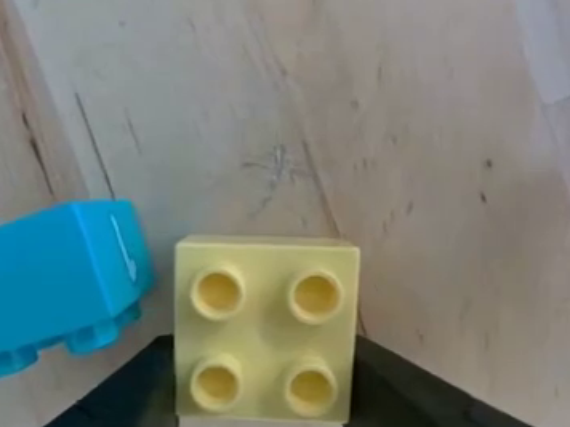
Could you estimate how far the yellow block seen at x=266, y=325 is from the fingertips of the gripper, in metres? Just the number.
0.024

